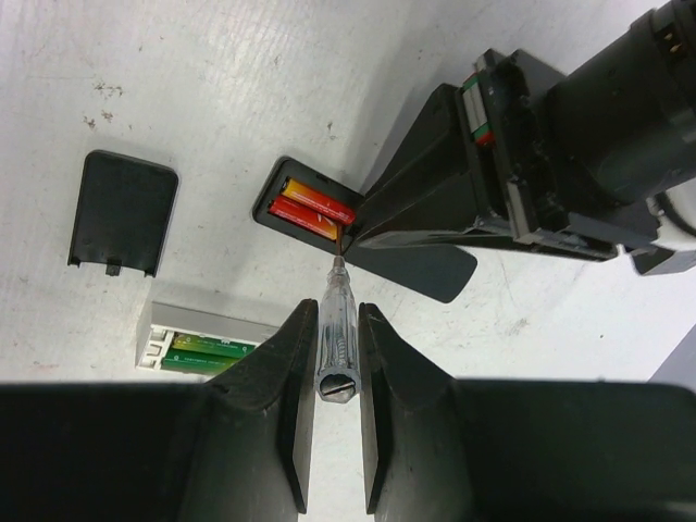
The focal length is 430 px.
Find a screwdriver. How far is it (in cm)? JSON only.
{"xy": [337, 381], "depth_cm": 11.5}
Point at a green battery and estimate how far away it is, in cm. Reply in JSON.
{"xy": [177, 359], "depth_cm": 22.3}
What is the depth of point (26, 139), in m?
0.175
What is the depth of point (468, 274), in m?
0.288
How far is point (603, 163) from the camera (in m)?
0.151
